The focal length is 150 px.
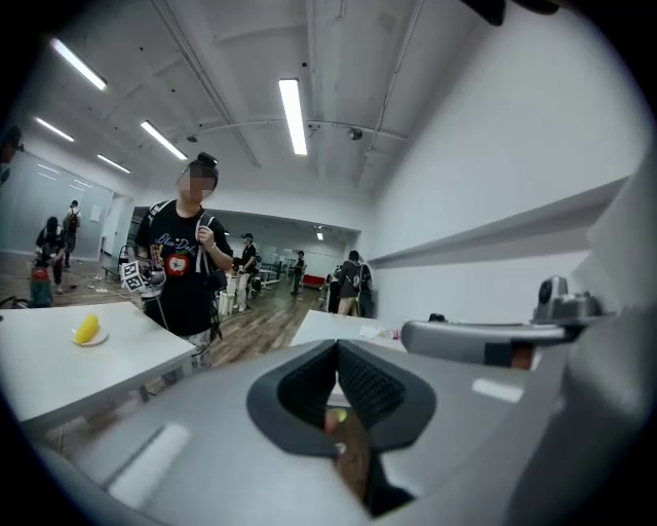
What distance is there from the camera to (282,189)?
3146 millimetres

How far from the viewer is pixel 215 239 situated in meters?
0.714

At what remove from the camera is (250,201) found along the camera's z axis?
3.102 meters

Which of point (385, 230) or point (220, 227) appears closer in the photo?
point (220, 227)

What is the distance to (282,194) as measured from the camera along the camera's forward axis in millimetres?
3140

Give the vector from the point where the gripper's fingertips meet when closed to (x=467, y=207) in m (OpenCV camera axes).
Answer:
(0.800, -0.391, 0.609)

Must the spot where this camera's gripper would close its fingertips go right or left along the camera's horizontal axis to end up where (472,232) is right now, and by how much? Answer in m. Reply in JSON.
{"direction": "right", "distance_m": 0.827}

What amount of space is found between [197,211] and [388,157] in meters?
2.607

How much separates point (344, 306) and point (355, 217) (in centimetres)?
189.9

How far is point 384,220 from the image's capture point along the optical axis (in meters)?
2.311

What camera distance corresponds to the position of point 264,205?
10.206ft

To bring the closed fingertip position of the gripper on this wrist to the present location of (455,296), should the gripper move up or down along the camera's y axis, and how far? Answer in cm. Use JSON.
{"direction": "down", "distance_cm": 17.4}

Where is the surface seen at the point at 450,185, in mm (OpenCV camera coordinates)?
(849, -563, 885)

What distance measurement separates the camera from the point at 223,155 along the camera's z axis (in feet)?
9.248

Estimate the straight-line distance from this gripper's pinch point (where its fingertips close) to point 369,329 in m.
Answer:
1.039

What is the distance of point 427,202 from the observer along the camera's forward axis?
1172 mm

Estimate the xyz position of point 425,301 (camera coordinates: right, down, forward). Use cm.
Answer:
(82.2, 33.3, 122.2)

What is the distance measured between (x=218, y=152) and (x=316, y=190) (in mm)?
2640

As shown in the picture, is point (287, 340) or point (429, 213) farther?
point (287, 340)

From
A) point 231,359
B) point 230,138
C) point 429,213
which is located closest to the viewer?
point 429,213

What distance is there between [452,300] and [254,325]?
2.653m

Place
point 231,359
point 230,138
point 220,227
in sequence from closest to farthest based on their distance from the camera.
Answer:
1. point 220,227
2. point 231,359
3. point 230,138

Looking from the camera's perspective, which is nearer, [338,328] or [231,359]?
[338,328]

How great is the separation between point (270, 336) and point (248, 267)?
4.824 ft

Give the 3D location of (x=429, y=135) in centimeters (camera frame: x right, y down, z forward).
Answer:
(96.4, -127.0, 111.4)

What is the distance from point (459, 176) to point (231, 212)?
4043 millimetres

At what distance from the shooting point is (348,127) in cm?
159.9
